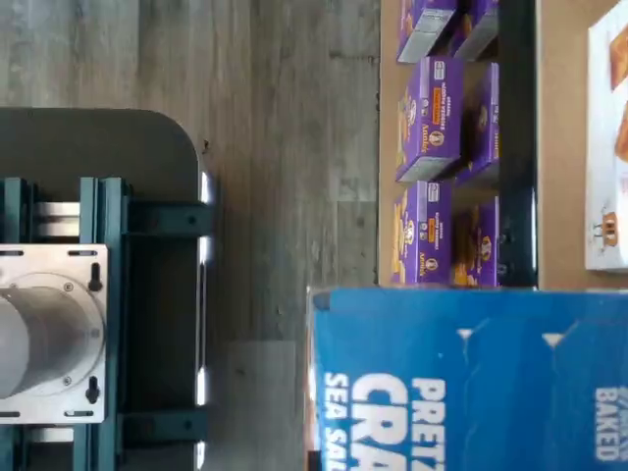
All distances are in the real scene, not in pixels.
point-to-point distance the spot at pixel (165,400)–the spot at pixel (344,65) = 675 millimeters.
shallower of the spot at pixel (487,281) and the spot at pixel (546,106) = The spot at pixel (546,106).
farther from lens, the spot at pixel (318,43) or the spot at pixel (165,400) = The spot at pixel (318,43).
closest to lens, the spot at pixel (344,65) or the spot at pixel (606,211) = The spot at pixel (606,211).
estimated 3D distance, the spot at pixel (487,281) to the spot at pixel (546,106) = 491 millimeters.
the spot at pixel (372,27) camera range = 1082 millimeters.
